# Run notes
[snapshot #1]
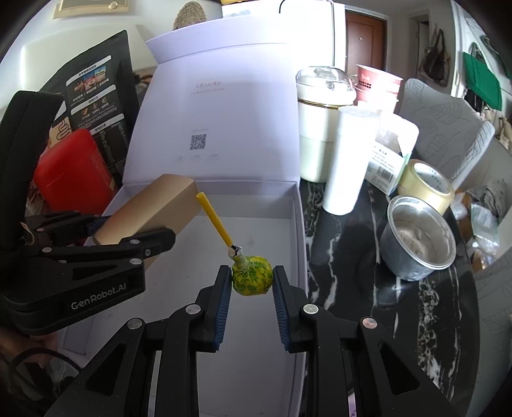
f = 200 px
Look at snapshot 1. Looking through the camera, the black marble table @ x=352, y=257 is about eight inches away.
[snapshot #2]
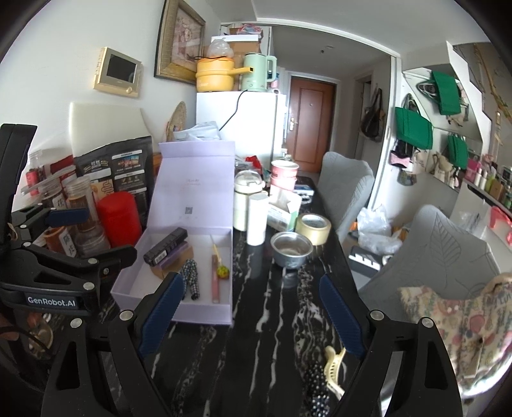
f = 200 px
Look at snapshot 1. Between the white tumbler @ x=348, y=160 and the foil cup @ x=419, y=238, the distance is five inches.
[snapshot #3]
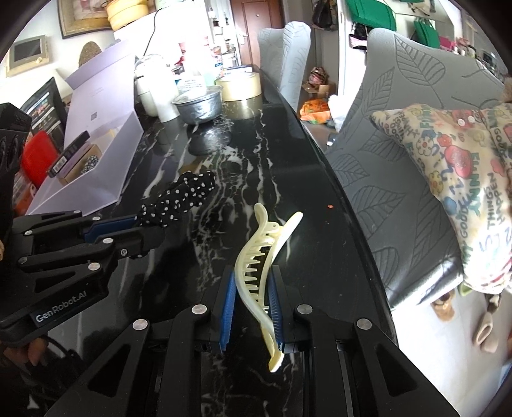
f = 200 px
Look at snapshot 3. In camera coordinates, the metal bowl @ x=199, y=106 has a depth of eleven inches.
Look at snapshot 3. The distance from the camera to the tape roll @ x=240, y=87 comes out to fourteen inches.
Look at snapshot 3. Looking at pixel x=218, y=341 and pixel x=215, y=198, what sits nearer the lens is pixel x=218, y=341.
